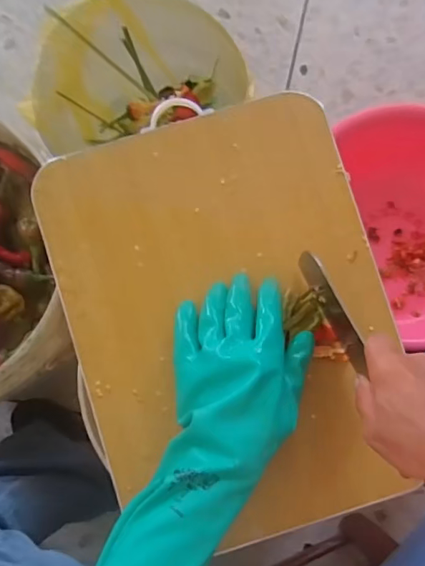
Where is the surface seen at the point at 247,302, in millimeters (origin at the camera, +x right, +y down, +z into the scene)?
(32, 20, 419)

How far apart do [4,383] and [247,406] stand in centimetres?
27.3

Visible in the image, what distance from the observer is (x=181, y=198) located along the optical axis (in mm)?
492

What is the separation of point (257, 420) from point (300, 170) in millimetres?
253

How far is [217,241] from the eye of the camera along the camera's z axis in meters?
0.48

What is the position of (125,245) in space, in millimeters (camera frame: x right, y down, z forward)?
(-80, -31, 486)

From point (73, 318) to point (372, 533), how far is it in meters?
0.57

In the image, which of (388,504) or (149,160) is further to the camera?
(388,504)

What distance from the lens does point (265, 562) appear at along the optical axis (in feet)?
2.33

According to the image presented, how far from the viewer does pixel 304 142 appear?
487mm

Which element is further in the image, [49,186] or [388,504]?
[388,504]

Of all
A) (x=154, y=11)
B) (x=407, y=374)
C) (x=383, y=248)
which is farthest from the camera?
(x=383, y=248)

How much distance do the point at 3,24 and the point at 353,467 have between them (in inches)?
37.81

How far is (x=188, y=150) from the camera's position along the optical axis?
1.640 feet

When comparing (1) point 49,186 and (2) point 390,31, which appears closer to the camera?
(1) point 49,186

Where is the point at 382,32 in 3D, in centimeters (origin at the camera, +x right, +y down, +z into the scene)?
(30.9, -43.6, 92.8)

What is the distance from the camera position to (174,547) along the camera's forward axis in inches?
12.09

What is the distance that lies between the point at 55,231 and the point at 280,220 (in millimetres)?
212

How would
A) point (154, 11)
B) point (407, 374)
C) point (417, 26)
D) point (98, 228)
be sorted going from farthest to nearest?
point (417, 26) > point (154, 11) > point (98, 228) > point (407, 374)

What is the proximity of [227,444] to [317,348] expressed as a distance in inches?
5.58

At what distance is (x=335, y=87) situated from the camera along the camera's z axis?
90.6 centimetres

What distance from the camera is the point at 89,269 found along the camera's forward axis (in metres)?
0.48

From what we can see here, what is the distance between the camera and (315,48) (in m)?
0.93
